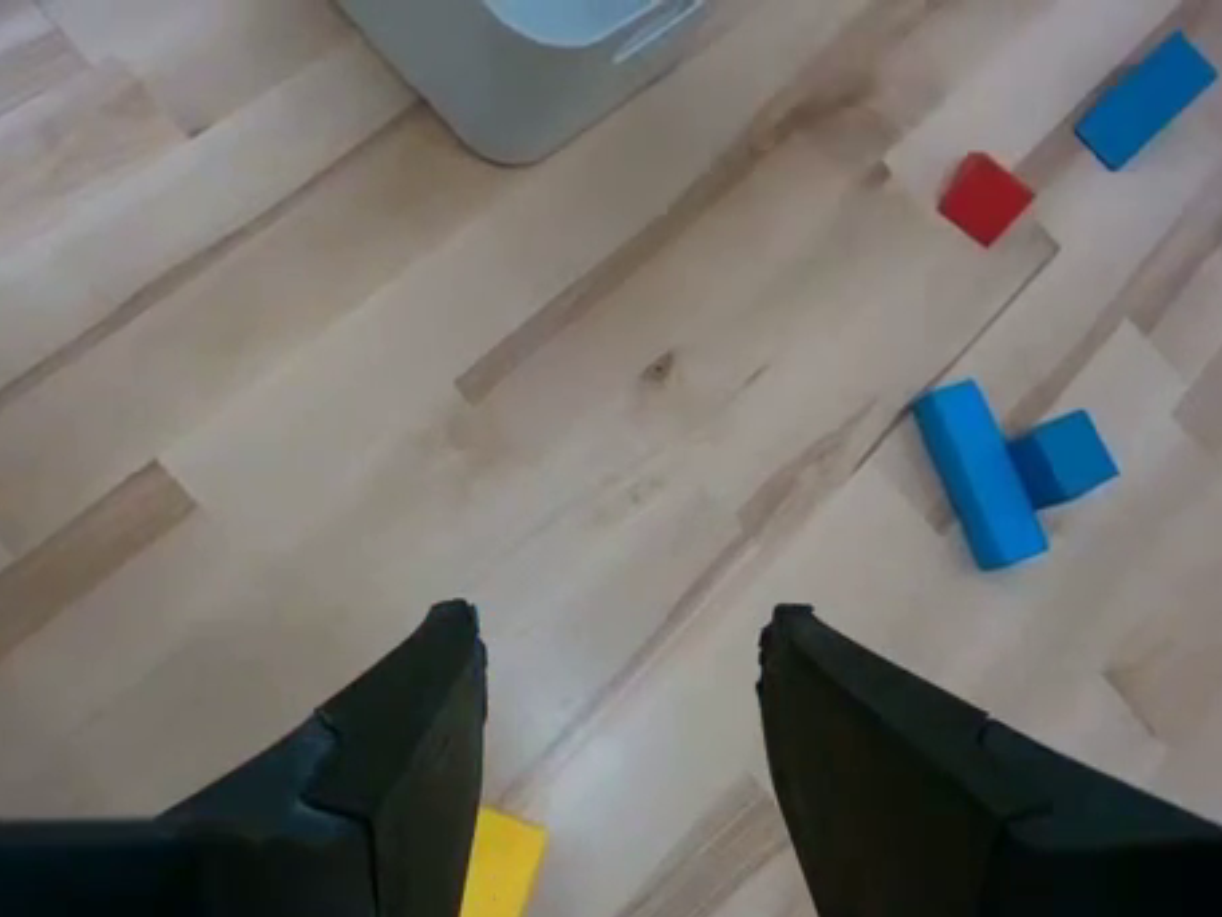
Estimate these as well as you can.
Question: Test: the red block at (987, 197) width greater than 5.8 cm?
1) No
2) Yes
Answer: 1) No

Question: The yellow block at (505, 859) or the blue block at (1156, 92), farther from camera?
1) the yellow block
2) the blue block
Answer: 2) the blue block

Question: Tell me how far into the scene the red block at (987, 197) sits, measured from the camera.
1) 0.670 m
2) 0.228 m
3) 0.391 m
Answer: 3) 0.391 m

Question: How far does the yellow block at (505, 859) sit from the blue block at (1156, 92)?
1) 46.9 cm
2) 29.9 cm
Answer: 1) 46.9 cm

